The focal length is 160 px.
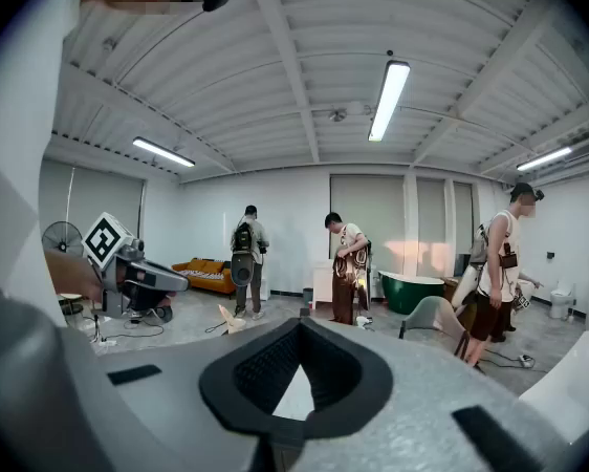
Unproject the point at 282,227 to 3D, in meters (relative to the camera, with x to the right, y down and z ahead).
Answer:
(-0.260, -0.193, 3.394)

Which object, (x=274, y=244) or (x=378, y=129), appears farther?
(x=274, y=244)

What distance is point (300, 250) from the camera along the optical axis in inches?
129.20

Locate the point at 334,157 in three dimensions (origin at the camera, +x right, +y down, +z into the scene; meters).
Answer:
(0.802, -1.571, 2.954)

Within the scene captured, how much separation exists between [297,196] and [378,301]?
276.2 cm

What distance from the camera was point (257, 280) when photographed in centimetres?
234.8

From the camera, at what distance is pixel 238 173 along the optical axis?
3.723 metres

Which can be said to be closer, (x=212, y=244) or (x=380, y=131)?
(x=380, y=131)

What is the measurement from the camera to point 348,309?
5.972 feet

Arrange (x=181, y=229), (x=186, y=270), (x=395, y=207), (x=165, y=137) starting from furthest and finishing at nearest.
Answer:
(x=181, y=229) → (x=186, y=270) → (x=395, y=207) → (x=165, y=137)

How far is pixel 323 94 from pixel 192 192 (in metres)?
4.210

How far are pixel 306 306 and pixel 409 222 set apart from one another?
8.568 feet

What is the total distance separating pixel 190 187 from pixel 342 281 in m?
4.787

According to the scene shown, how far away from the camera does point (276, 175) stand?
3.478 m

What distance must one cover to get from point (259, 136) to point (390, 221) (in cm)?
299.1

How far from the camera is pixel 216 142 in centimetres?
254.6

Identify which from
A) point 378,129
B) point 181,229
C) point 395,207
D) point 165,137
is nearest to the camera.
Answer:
point 378,129

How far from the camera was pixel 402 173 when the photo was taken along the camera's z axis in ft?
9.238

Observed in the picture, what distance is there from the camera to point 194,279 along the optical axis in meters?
3.184

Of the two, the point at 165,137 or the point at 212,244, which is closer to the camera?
the point at 165,137

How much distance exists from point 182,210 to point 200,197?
80.5 centimetres

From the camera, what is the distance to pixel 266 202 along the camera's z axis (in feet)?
11.492

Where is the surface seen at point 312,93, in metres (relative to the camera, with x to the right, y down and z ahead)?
(0.212, -1.708, 1.536)
